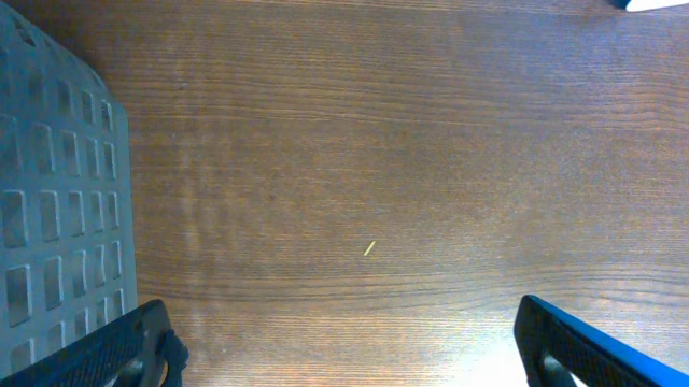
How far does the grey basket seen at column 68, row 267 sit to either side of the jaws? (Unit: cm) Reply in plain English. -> The horizontal offset in the image from the tool tip to the grey basket is 17 centimeters to the left.
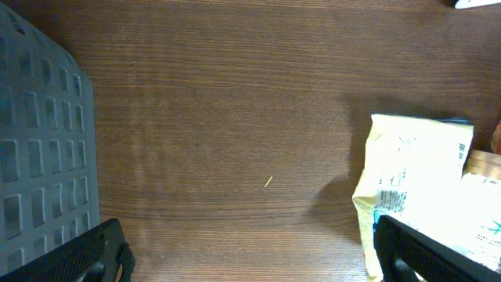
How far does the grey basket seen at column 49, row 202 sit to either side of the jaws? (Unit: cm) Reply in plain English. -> The horizontal offset in the image from the tool tip to the grey basket is 16 centimeters to the left.
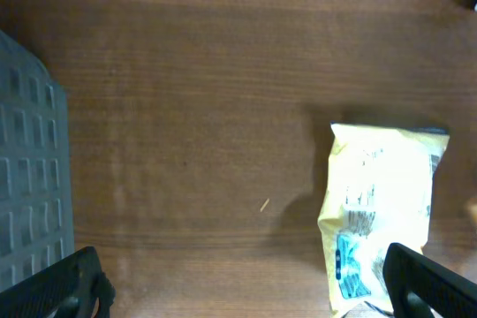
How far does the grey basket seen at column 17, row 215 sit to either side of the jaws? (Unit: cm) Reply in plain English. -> The horizontal offset in the image from the tool tip to the grey basket is 17 centimeters to the left.
